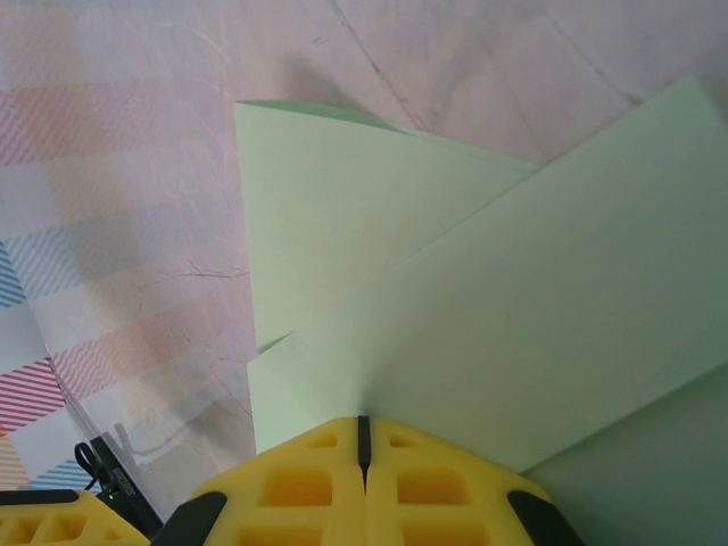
- What's the depth to the point at [408, 355]?
- Looks like 8 centimeters.
- For this photo, is the point at [189, 491] or the point at [427, 287] closer to the camera?
- That would be the point at [427, 287].
- What's the depth to the point at [328, 154]?
- It's about 7 centimeters away.
- Please tell me the depth of the point at [352, 314] as seen from the camera.
- I'd say 8 centimeters.
